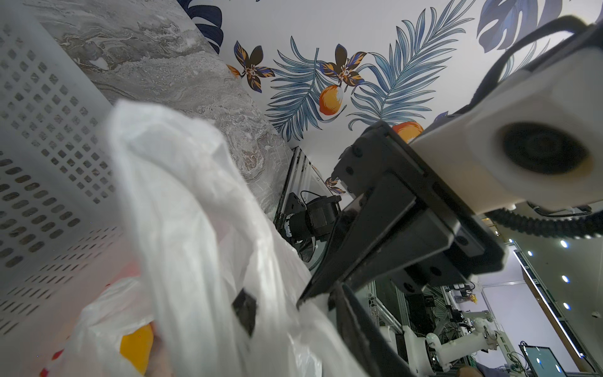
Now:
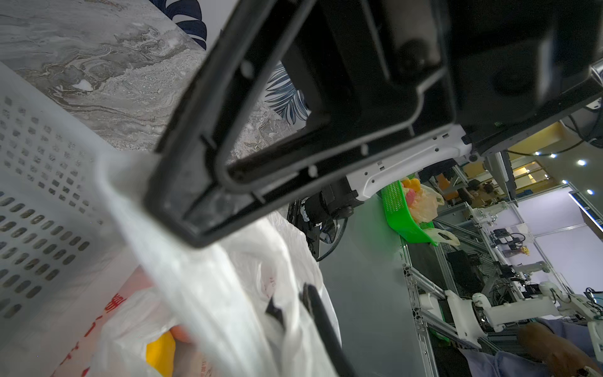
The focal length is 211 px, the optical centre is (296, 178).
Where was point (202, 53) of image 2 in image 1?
[216, 58]
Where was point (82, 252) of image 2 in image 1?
[72, 228]
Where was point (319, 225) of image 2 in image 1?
[300, 242]
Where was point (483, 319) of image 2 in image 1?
[434, 359]
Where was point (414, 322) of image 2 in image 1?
hidden
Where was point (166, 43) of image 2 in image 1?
[184, 41]
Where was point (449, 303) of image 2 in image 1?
[405, 339]
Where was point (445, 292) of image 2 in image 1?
[402, 327]
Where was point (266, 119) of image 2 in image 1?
[264, 132]
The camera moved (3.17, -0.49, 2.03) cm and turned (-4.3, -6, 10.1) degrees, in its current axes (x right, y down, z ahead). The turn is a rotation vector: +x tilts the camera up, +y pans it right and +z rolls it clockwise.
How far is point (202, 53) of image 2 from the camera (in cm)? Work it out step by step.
In image 1: (216, 58)
Lens distortion: small, but non-square pixels can throw off triangulation
Depth by eye ≈ 53.0 cm
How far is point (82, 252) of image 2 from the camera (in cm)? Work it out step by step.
In image 1: (72, 228)
Lens distortion: small
Corrected for the turn = (72, 228) rotated by (4.3, 6, -10.1) degrees = (127, 240)
Parallax in x = 127 - 82 = 45 px
Pixels from centre = 127 - 296 = -169 px
Depth = (focal length × move right - pixels from centre × move ahead) / parallax = (211 × 3.17 - (-169) × 2.03) / 45 = (668.87 - (-343.07)) / 45 = 1011.94 / 45 = 22.5 cm
